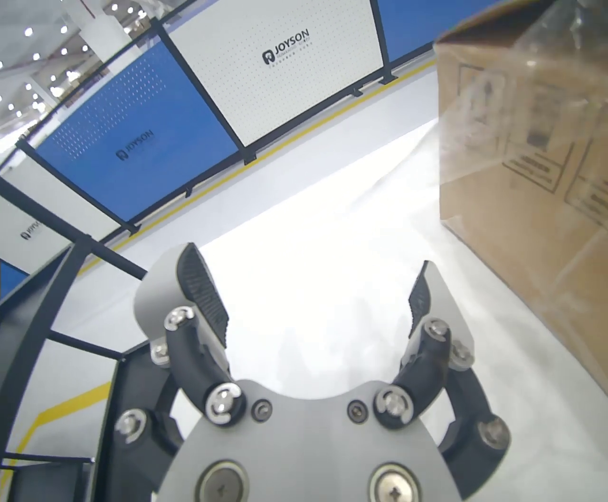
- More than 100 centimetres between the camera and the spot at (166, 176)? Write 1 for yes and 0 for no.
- 1
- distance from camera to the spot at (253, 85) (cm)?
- 184.2 centimetres
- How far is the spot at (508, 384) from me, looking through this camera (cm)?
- 14.6 centimetres
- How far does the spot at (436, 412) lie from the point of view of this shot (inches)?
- 6.1 inches
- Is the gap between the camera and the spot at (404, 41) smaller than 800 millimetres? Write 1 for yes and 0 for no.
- 0
